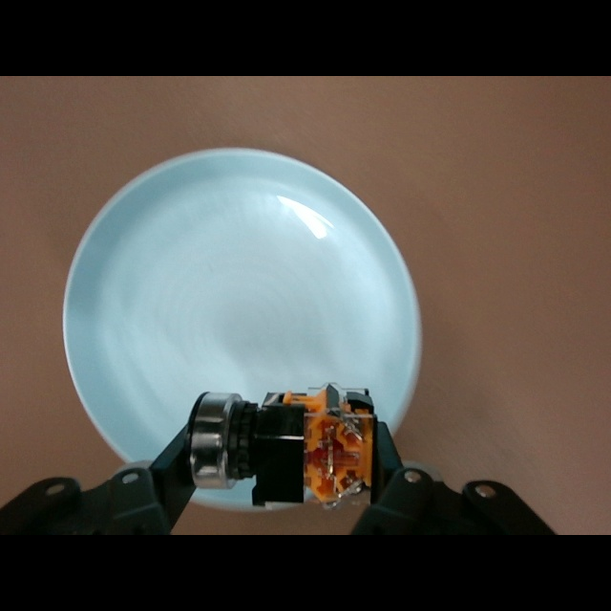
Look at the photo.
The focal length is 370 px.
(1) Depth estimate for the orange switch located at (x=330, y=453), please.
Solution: 5.1 in
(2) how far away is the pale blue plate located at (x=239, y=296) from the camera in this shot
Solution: 8.0 in
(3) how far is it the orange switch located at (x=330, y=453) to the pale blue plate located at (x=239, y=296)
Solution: 4.1 in
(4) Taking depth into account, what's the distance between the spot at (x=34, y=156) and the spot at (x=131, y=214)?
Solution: 2.8 in
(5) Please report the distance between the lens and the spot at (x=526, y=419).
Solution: 8.0 in
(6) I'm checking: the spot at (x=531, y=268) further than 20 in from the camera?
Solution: no
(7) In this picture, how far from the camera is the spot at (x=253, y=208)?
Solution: 7.7 in
